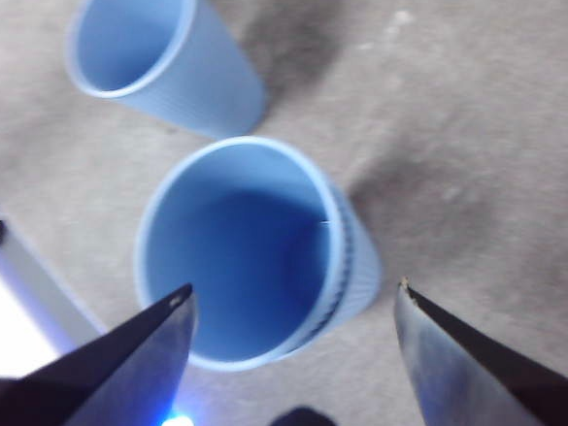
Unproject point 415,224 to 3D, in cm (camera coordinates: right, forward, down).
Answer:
(7.7, 25.6, 0.7)

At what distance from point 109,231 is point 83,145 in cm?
8.7

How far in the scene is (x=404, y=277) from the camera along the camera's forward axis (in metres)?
0.25

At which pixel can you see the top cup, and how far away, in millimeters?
[196,72], 236 millimeters

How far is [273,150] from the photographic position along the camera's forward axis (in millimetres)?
173

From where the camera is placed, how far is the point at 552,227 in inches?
8.92

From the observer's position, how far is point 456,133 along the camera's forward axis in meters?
0.26

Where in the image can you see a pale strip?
(36,290)

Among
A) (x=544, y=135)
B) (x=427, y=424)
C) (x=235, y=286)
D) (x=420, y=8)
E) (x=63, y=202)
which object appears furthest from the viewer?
(x=63, y=202)

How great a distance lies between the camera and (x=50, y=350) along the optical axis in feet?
1.18

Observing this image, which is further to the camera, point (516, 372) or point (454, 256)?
point (454, 256)

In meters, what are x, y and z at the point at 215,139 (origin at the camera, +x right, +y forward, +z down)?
(-0.050, 0.320, -0.054)

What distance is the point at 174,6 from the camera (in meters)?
0.27

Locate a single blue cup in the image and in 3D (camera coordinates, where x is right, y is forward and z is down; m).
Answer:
[144, 48], at (-0.089, 0.283, -0.106)

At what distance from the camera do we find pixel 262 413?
271 mm

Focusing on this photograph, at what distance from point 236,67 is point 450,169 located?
142mm

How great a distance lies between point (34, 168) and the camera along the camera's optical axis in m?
0.41

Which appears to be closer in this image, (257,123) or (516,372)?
(516,372)

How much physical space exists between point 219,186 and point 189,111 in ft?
0.28

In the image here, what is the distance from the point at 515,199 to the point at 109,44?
25.0cm
